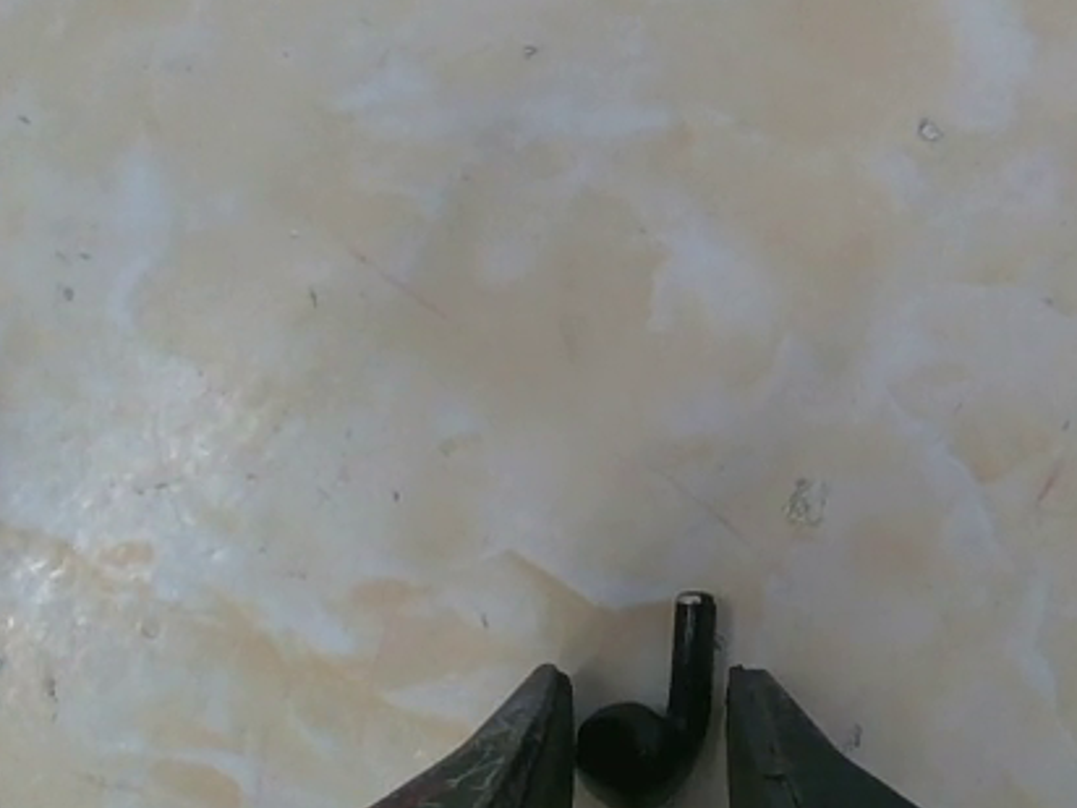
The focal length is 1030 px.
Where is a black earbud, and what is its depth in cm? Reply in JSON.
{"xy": [639, 754], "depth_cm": 14.8}
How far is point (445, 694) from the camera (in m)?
0.15
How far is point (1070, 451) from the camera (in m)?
0.16
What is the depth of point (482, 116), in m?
0.16
